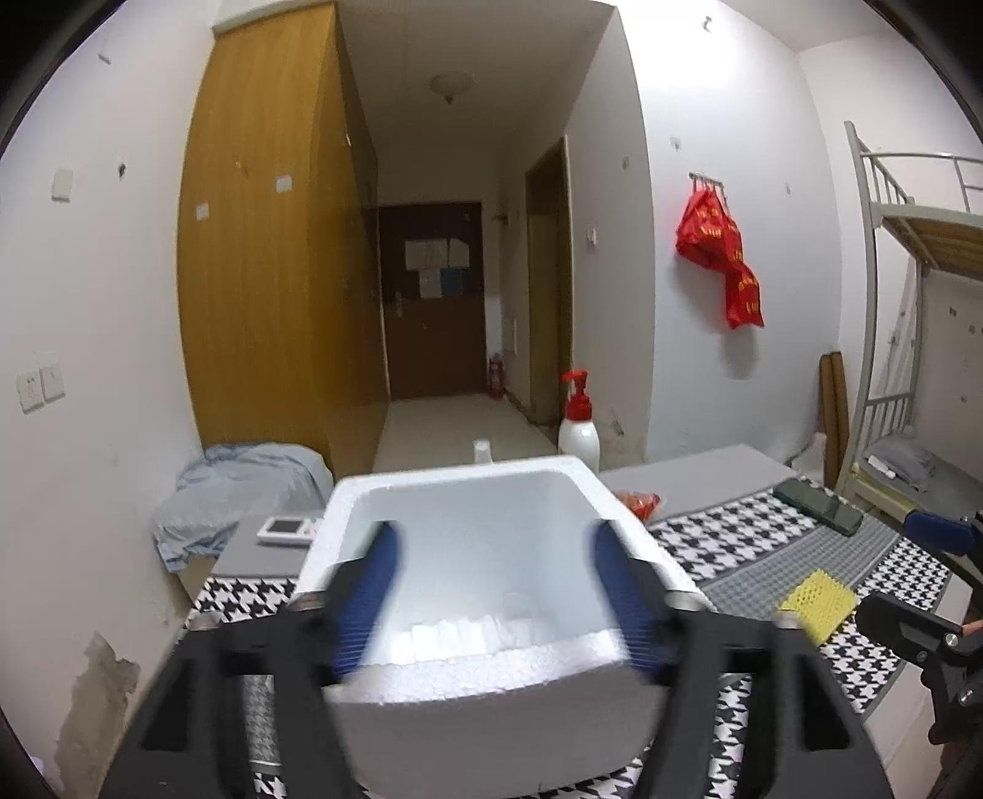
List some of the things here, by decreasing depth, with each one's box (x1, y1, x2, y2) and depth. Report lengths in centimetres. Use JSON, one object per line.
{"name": "red fire extinguisher", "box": [488, 353, 505, 399], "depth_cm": 381.3}
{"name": "brown door", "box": [380, 203, 487, 400], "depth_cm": 350.1}
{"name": "brown door", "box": [527, 141, 573, 427], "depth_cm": 249.8}
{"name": "wooden wardrobe", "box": [178, 4, 387, 478], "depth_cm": 112.5}
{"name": "red plastic bag", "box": [676, 181, 764, 329], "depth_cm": 112.4}
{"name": "gray cloth", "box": [153, 443, 333, 572], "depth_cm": 104.2}
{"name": "red plastic packet", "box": [615, 491, 662, 523], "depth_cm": 44.9}
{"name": "white remote control", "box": [257, 517, 319, 547], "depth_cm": 42.8}
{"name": "white bottle", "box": [558, 370, 600, 474], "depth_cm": 38.6}
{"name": "white foam box", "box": [297, 457, 699, 799], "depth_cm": 11.0}

